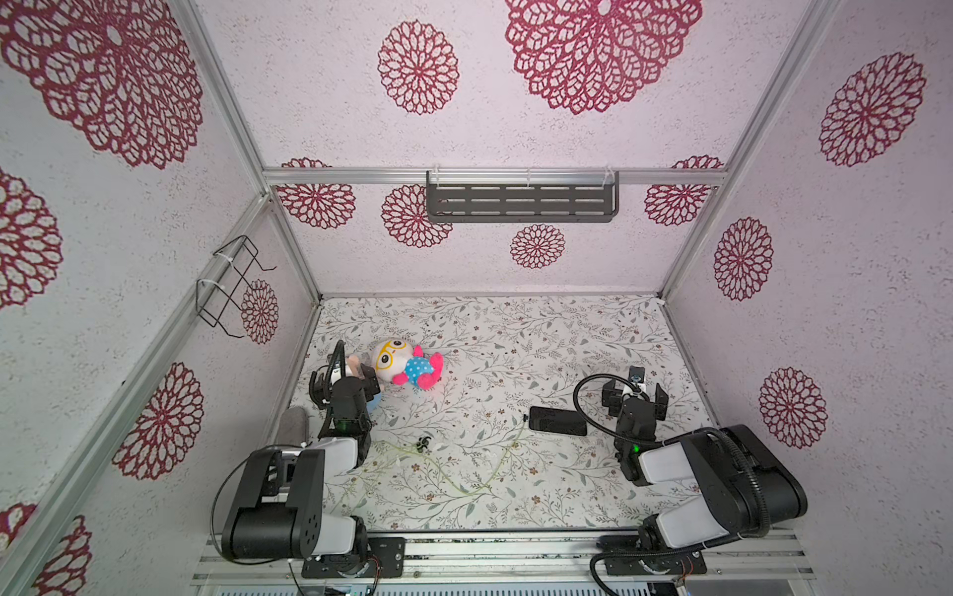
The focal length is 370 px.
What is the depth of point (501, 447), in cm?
90.7
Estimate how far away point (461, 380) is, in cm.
103.0
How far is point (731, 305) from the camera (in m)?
0.974
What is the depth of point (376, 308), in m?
1.208
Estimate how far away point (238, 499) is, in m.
0.447
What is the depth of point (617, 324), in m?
1.166
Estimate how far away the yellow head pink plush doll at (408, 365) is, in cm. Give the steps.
Endpoints: (375, 355), (441, 375)
Real span ≈ 18.6 cm
Apparent span = √((441 − 375)² + (375 − 355)²) = 69 px
Distance = focal length × real span ÷ apparent span = 370 × 18.6 ÷ 69 = 99.7 cm
